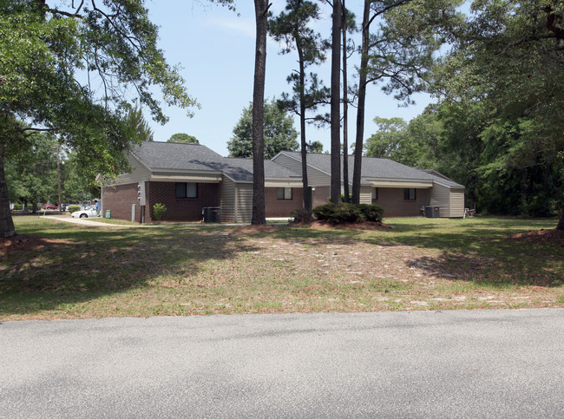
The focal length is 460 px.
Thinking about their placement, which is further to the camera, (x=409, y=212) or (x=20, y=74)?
(x=409, y=212)

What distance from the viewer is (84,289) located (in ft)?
32.7

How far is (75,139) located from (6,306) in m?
3.34

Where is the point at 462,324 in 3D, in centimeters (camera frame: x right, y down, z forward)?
(256, 163, 648)

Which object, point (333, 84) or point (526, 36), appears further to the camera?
point (333, 84)

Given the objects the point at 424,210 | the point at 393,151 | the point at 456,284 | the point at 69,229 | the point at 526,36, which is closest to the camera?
the point at 456,284

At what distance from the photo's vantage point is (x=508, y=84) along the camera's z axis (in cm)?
1247

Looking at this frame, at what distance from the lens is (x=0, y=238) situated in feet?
40.9

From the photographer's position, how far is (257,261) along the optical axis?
12.3 meters

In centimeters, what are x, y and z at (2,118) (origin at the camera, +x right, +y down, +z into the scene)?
(-553, -180, 902)

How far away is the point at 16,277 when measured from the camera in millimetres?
10578

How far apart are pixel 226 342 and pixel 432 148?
63.1m

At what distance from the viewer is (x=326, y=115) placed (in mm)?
24312

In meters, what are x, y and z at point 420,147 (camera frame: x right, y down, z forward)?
(21.29, -9.61, 70.12)

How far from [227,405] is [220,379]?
1.81ft

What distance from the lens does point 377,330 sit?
20.2ft

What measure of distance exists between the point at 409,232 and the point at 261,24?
34.2 feet

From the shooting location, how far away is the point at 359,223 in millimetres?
19328

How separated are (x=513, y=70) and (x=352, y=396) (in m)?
11.7

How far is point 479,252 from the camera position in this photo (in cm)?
1363

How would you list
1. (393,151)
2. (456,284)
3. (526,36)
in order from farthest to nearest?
(393,151)
(526,36)
(456,284)

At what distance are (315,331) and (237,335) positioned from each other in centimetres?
104

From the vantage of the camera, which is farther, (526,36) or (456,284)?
(526,36)
